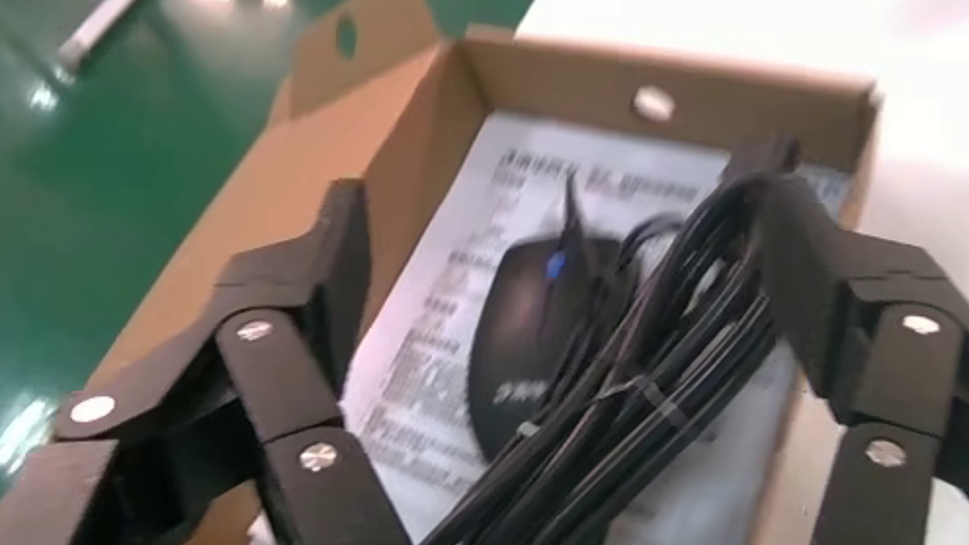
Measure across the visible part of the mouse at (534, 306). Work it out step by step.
Real size ≈ 8.7 cm
Edge pixels: (471, 424), (581, 222)
Apparent size = √((581 - 471)² + (424 - 222)²) = 230 px
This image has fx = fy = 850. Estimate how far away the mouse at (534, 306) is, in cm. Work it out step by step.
Distance = focal length × real size / apparent size = 850 × 8.7 / 230 = 32.2 cm
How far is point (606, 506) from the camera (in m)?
0.243
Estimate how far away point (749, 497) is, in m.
0.276
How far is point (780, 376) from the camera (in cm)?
29.3
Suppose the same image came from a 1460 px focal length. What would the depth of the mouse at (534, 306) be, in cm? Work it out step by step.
Distance = focal length × real size / apparent size = 1460 × 8.7 / 230 = 55.2 cm
